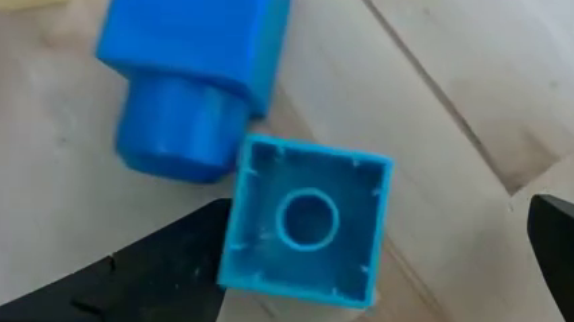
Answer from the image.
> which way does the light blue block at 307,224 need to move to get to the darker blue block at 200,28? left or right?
left
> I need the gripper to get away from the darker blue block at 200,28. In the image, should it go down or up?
down
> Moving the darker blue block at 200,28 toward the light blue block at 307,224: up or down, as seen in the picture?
down
